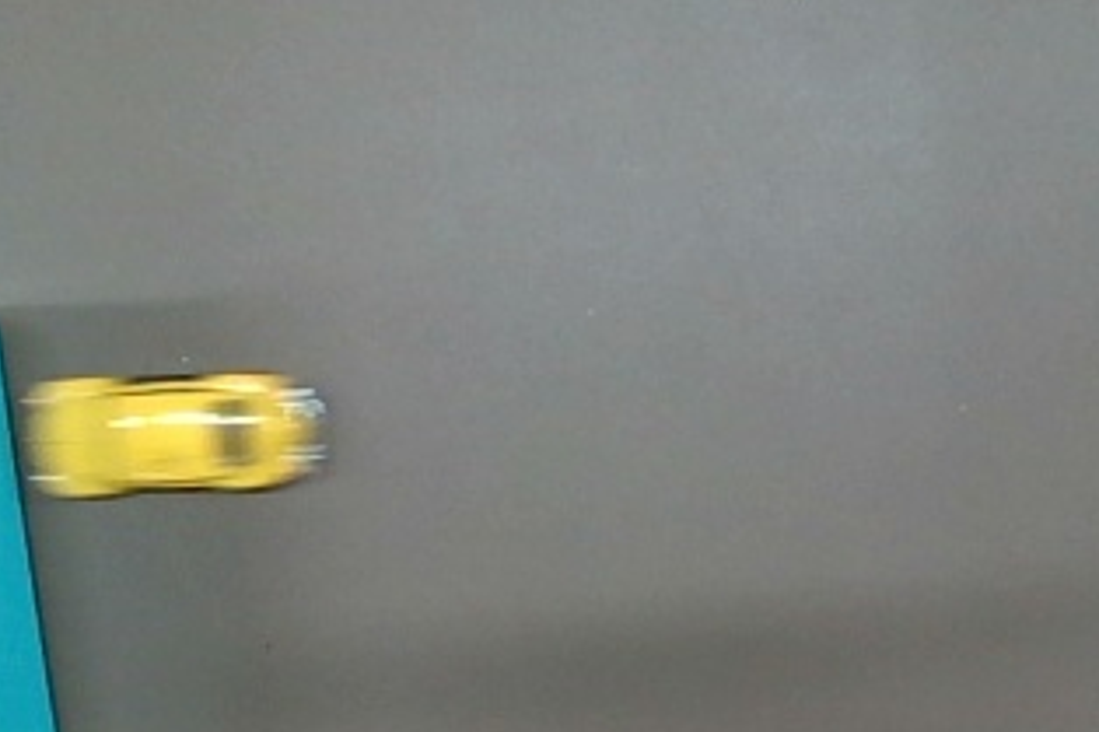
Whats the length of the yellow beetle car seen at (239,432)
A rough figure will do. Around 12 centimetres long.
